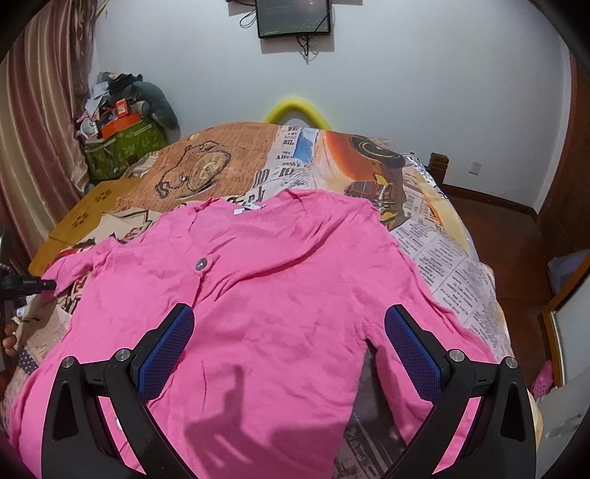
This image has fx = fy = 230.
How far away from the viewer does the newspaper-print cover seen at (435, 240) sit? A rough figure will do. Approx. 23 cm.
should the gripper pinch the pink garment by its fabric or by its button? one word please fabric
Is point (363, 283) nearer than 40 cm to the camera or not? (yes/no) Yes.
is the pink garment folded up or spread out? spread out
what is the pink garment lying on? it's lying on a bed with a newspaper-print cover.
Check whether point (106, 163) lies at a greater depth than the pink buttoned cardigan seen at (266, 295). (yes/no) Yes.
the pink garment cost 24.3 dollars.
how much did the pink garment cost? the pink garment cost 24.3 dollars.
